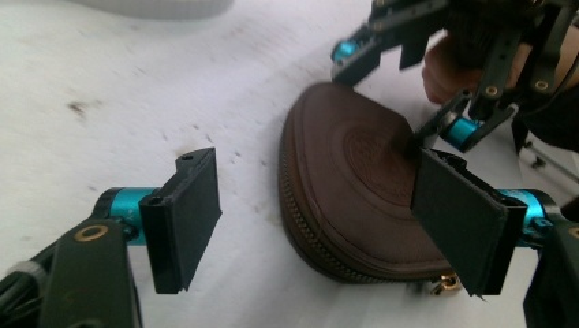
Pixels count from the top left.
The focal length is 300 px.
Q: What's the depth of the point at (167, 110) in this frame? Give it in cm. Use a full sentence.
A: From the lens, the point at (167, 110) is about 15.0cm away.
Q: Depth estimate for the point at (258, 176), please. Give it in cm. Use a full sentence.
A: The point at (258, 176) appears at a camera distance of 14.5cm.
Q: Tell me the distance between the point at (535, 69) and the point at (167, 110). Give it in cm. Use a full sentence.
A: The point at (167, 110) lies at a distance from the point at (535, 69) of about 19.9cm.
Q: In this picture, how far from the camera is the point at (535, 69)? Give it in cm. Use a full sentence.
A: The distance between the lens and the point at (535, 69) is 16.1cm.
